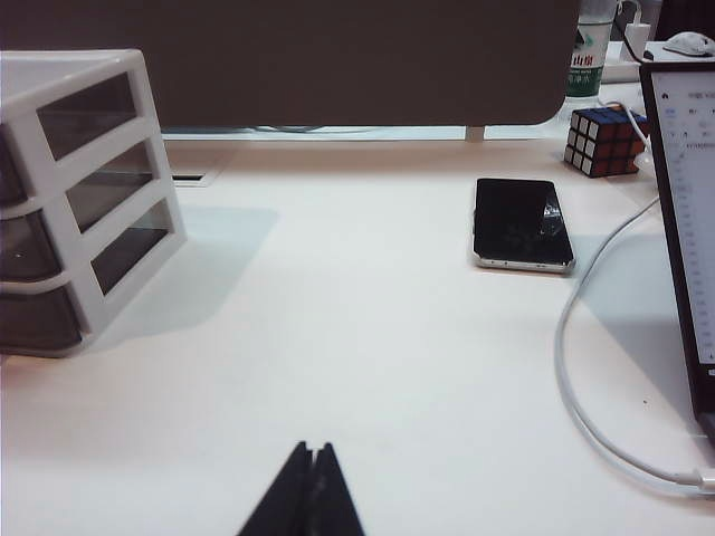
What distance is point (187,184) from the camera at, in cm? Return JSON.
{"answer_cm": 55.9}
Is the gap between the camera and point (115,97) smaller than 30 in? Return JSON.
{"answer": true}
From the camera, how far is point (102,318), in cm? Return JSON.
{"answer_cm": 33.8}
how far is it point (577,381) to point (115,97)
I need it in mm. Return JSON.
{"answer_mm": 355}
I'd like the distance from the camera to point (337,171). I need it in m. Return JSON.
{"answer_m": 0.592}
